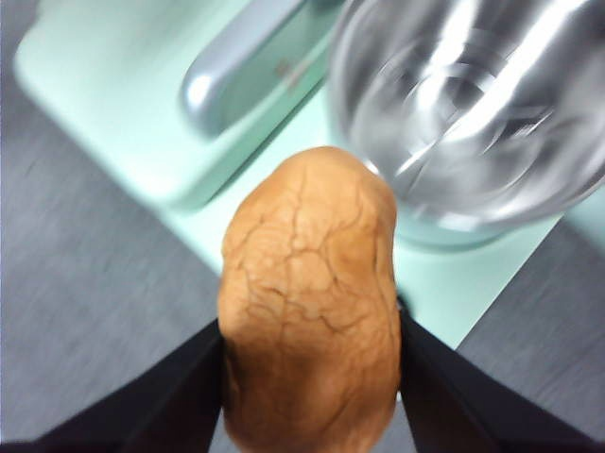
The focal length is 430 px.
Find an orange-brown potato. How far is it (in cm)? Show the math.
Position in the image: (309, 320)
Edges: (218, 304), (395, 298)
Span in the image = √((395 - 218)² + (304 - 298)²) = 177 px
True span ≈ 4.4 cm
Depth = focal length × true span / span in the image = 430 × 4.4 / 177 = 10.7 cm
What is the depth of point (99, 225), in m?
0.353
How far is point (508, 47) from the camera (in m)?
0.256
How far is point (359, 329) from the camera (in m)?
0.099
